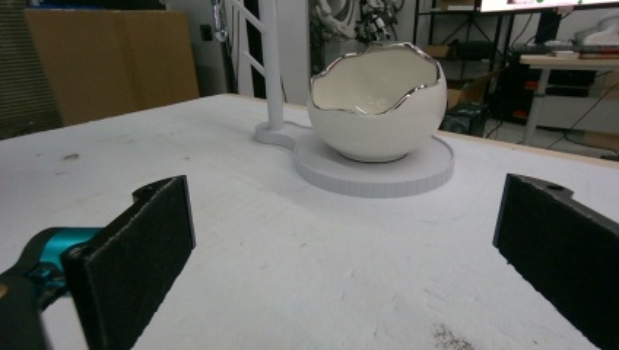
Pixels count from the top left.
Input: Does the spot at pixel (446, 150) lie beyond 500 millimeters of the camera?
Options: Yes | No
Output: No
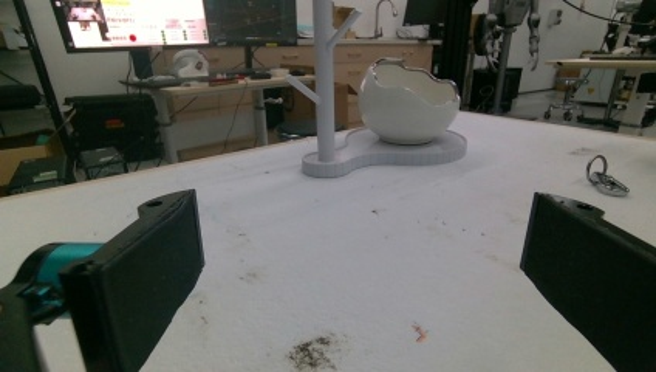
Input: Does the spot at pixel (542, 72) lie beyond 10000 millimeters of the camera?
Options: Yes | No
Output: No
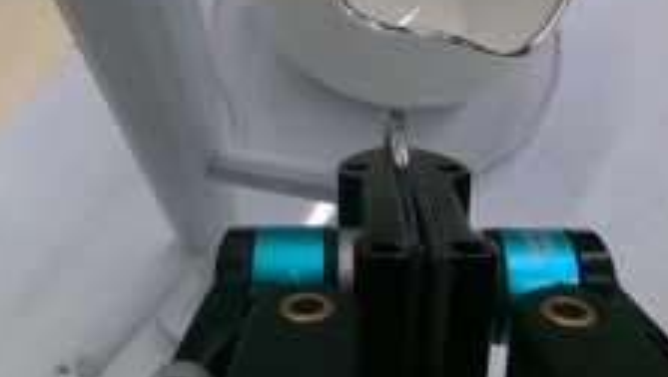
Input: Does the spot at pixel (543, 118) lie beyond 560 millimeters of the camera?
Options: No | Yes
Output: No
